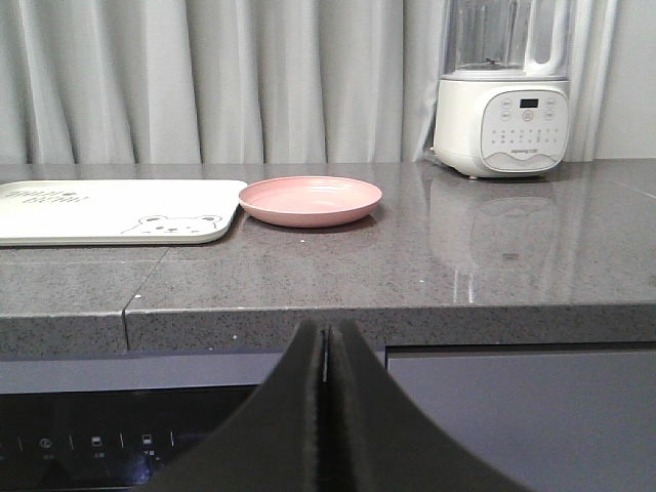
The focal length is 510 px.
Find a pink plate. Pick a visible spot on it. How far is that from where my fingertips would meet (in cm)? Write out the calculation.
Where the fingertips would meet: pixel (329, 356), depth ≈ 12.0 cm
Pink plate: pixel (311, 199), depth ≈ 74.3 cm
Ahead = object depth - fingertip depth = 74.3 - 12.0 = 62.3 cm
Right of the fingertips ≈ -2.6 cm
Down from the fingertips ≈ -7.5 cm
Straight-line distance = √(ahead² + right² + down²) = √(62.3² + (-2.6)² + (-7.5)²) = 62.8 cm
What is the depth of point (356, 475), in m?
0.063
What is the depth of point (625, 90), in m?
1.036
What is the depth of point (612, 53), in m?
1.011
